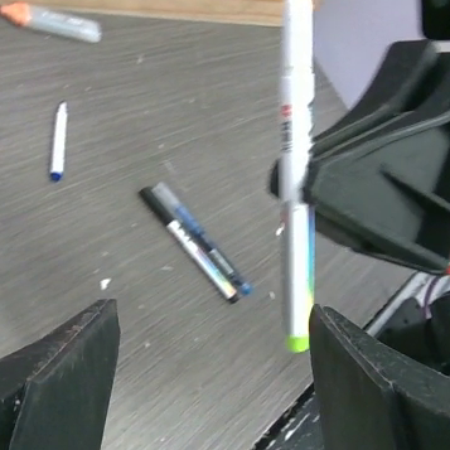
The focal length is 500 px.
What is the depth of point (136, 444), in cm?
38.3
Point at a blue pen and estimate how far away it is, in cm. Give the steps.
Position in the image: (167, 197)
Edges: (156, 184), (249, 292)
Apparent size = √((249 - 156)² + (292 - 184)²) = 143 px
Actual size ≈ 14.1 cm
Distance from the camera = focal length × actual size / apparent size = 500 × 14.1 / 143 = 49.3 cm
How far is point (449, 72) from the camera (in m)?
0.20
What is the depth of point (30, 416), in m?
0.08
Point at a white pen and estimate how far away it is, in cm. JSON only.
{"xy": [296, 35], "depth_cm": 14.6}
